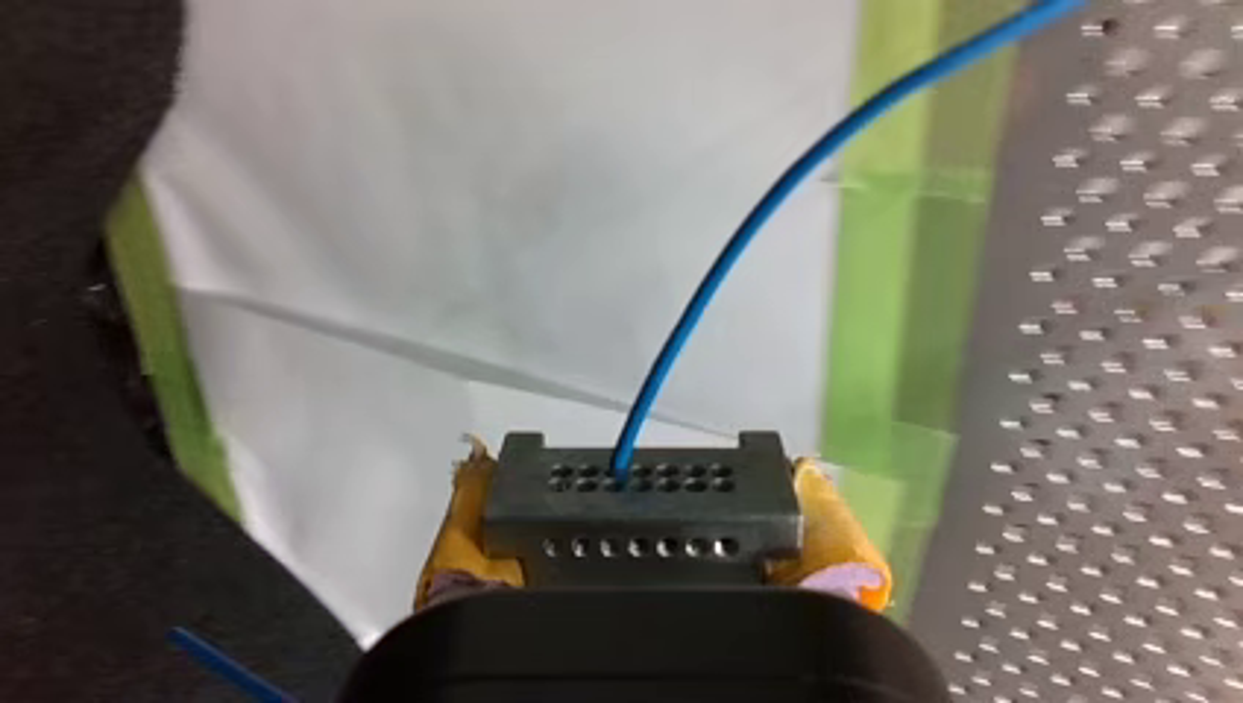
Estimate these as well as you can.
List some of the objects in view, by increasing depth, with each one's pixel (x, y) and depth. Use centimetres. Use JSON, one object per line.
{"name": "green tape", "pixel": [916, 191], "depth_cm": 31.3}
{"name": "perforated metal plate", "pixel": [1089, 540], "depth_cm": 34.6}
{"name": "green tape", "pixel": [133, 244], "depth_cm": 50.6}
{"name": "black fabric", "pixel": [104, 546], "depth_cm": 53.9}

